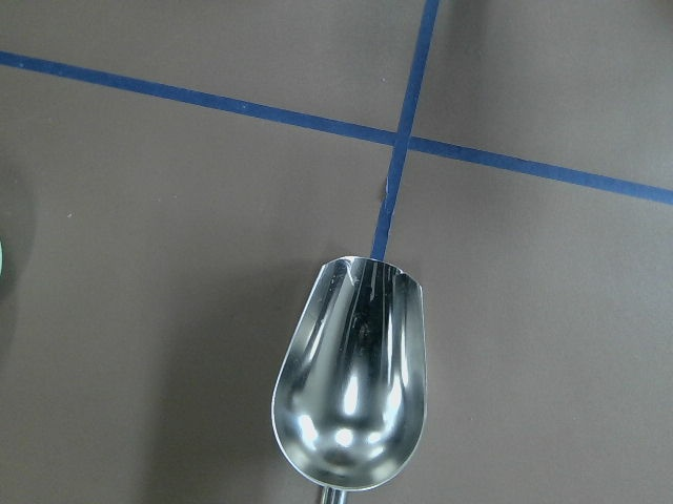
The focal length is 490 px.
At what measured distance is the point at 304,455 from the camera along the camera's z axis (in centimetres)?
30.9

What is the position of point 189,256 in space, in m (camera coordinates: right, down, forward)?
(-0.107, 0.005, 0.351)

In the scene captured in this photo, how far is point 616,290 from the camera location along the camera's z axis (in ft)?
1.132

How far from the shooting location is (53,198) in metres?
0.355

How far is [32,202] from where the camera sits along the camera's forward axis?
13.98 inches

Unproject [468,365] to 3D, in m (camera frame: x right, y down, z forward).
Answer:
(0.092, 0.082, 0.343)

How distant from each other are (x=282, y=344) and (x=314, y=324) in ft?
0.113

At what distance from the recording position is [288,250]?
35.0 centimetres

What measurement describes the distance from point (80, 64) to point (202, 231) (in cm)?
15.6

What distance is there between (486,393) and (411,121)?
0.202 meters

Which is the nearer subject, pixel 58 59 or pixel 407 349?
pixel 407 349

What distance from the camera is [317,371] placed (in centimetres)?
31.9

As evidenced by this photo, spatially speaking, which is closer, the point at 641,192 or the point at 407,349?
the point at 407,349

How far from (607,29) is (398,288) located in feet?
0.805

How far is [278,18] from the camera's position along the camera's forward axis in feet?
1.180

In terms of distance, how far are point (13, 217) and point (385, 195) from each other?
0.893ft

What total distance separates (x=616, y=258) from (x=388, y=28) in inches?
9.23

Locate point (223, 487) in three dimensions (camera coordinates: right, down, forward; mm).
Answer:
(-80, 167, 341)

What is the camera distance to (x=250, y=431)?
0.343 m

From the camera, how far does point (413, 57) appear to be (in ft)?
1.169
